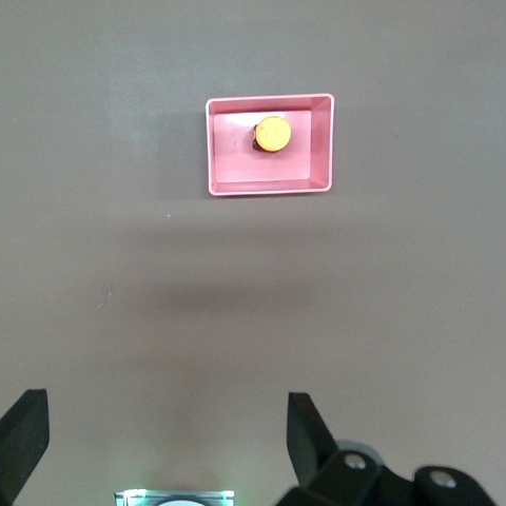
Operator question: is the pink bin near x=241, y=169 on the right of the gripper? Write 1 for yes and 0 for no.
1
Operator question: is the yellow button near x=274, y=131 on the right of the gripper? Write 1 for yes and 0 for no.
1
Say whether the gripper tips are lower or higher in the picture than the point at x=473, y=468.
The gripper tips are higher in the picture.
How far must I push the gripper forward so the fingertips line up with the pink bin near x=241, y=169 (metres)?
Moving straight along its axis, the tool tip reaches the level of the pink bin near x=241, y=169 after 0.392 m.
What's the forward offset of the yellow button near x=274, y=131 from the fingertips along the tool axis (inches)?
Counting only the direction the gripper points, the yellow button near x=274, y=131 is ahead of the jaw tips by 12.1 in.
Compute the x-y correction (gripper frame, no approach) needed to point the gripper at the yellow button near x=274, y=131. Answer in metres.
To center the yellow button near x=274, y=131 on the tool axis, the gripper moves 0.097 m right and 0.162 m up.
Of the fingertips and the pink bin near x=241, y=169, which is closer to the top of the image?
The pink bin near x=241, y=169 is closer to the top edge than the fingertips.
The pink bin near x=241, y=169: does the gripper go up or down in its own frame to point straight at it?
To aim directly at the pink bin near x=241, y=169, the end effector must shift, in its own frame, up.
